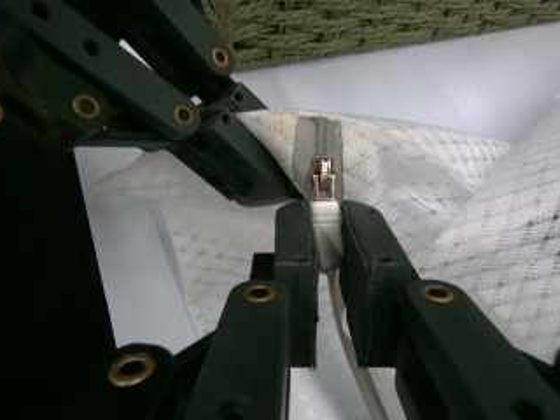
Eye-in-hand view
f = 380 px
[request] distance camera the brass slider at (x=322, y=179)
[reply] about 3.6 inches
[request] How far is the zipper at (x=317, y=146) from where the picture was taken?
[reply] about 3.4 inches
[request] Need depth of the surface at (x=307, y=326) from the camera.
[reply] about 2.8 inches
[request] Where along the depth axis is the surface at (x=21, y=182), counting from the camera?
[reply] about 6.6 inches
[request] What distance separates the surface at (x=35, y=343) from the camera?
[reply] about 5.7 inches
